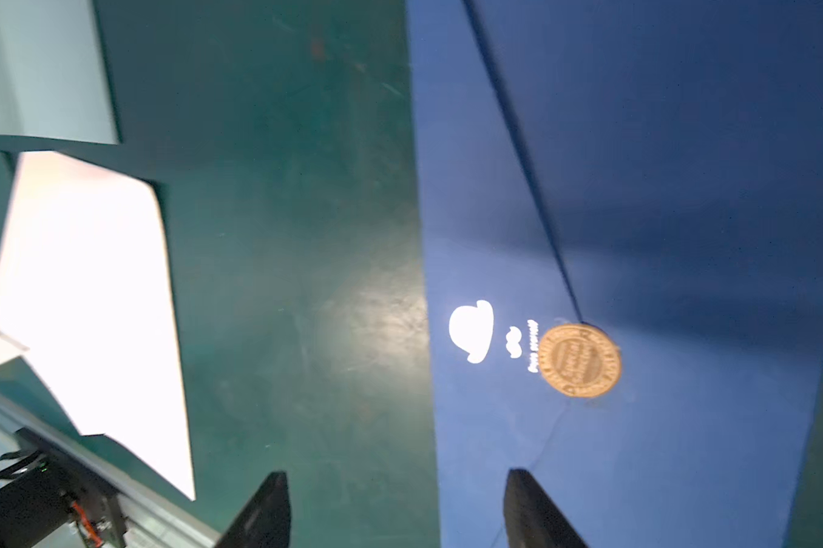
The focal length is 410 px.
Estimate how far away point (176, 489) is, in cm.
31.7
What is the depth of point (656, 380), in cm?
12.5
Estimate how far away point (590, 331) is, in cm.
13.0
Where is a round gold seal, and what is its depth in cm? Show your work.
Position in the image: (577, 350)
Edge pixels: (579, 324), (579, 397)
Apparent span = 397 − 324 = 73 px
Physical span ≈ 2.4 cm
Distance = focal length × physical span ÷ apparent span = 410 × 2.4 ÷ 73 = 13.5 cm
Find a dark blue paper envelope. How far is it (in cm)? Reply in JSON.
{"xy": [650, 74], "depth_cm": 10.6}
